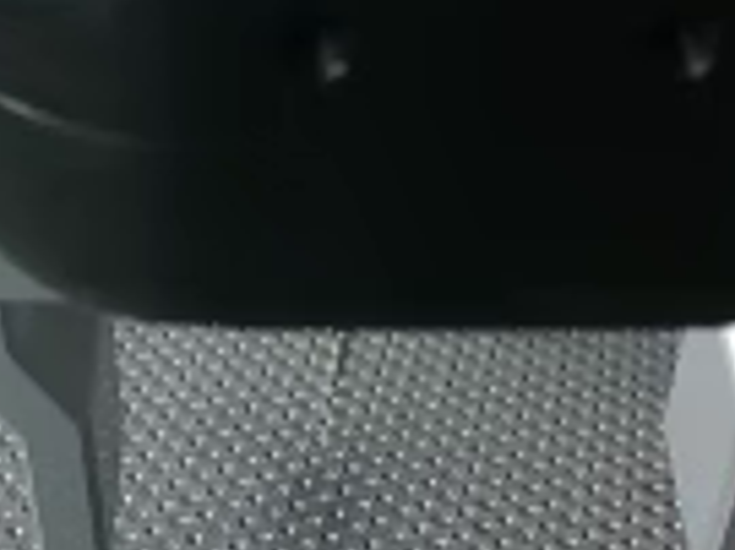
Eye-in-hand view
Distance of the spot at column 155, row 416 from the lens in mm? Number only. 841
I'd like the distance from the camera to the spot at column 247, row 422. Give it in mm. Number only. 847
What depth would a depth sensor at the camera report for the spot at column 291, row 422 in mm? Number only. 851
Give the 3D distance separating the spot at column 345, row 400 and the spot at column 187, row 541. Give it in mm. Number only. 155
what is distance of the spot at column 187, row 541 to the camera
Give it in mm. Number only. 750
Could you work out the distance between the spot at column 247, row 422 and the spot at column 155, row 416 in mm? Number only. 48
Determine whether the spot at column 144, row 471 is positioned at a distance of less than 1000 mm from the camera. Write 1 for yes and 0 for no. 1
